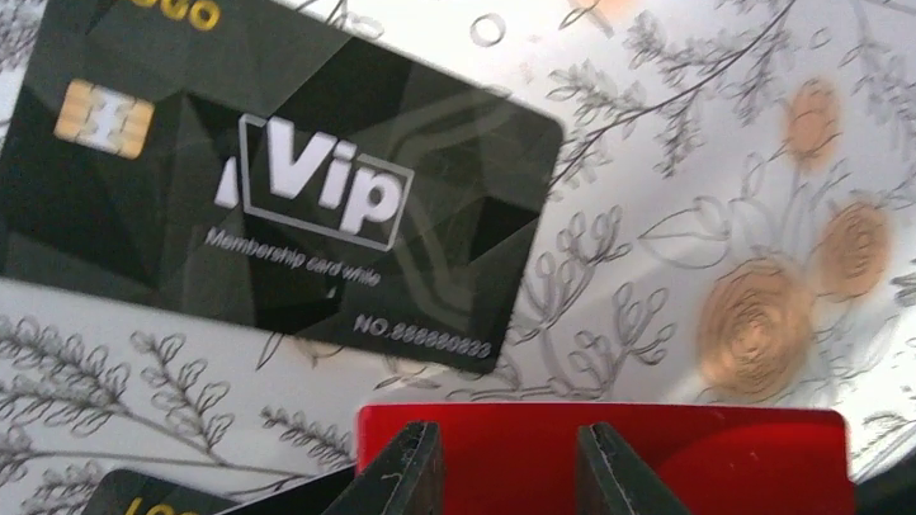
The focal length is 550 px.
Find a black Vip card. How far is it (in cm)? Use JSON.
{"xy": [261, 178], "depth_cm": 9.2}
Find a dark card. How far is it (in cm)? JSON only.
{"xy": [137, 508], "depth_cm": 8.9}
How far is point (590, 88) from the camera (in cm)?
11.4
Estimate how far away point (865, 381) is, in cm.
15.9
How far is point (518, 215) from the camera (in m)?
0.110
